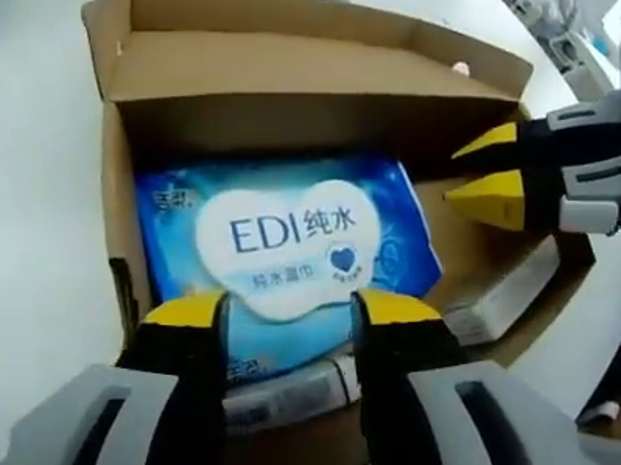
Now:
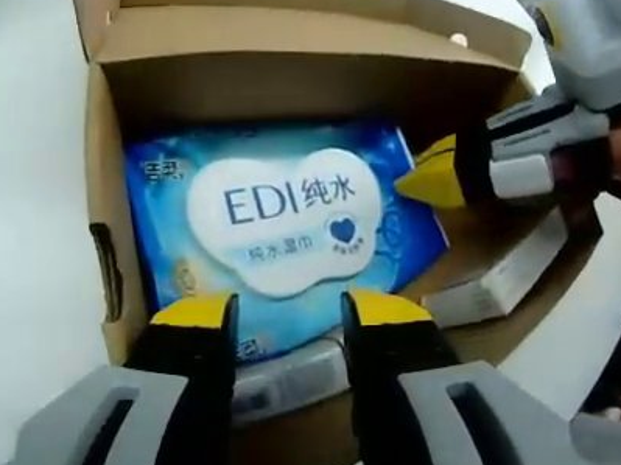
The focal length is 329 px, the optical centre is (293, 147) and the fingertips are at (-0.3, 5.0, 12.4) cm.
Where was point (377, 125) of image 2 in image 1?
[378, 157]
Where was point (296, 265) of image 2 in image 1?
[297, 291]
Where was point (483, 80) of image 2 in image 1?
[483, 112]
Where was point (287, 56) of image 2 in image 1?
[293, 97]
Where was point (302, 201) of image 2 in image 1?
[304, 231]
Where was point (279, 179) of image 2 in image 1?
[282, 210]
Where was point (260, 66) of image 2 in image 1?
[267, 105]
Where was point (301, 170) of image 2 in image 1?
[303, 201]
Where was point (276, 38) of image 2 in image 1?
[282, 75]
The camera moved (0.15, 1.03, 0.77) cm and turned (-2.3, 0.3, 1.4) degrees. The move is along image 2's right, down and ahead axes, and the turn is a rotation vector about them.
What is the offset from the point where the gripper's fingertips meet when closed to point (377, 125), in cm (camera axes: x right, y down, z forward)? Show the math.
Same point in image 1: (378, 157)
Lens distortion: small
Corrected for the turn = (378, 157) rotated by (2.3, -0.3, -1.4) degrees = (376, 142)
Parallax in y = 142 − 125 = 17 px
Pixels from centre = 142 − 147 = -5 px
Depth = (focal length × move down − pixels from centre × move ahead) ÷ parallax = (329 × 1.03 − (-5) × 0.77) ÷ 17 = (338.87 − (-3.85)) ÷ 17 = 342.72 ÷ 17 = 20.2 cm
Right of the camera ≈ 5.3 cm
Down from the camera ≈ -1.4 cm
Offset = (right, down, depth) − fingertips = (5.3, -1.4, 20.2) − (-0.3, 5.0, 12.4) = (5.6, -6.4, 7.8) cm
Between the fingers? no
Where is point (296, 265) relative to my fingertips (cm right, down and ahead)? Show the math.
Same point in image 1: (297, 291)
Lens distortion: too large to triangulate
Depth by eye ≈ 14.9 cm
Right of the camera ≈ 0.1 cm
Down from the camera ≈ 5.6 cm
Offset = (right, down, depth) − fingertips = (0.1, 5.6, 14.9) − (-0.3, 5.0, 12.4) = (0.4, 0.6, 2.5) cm
Between the fingers? no
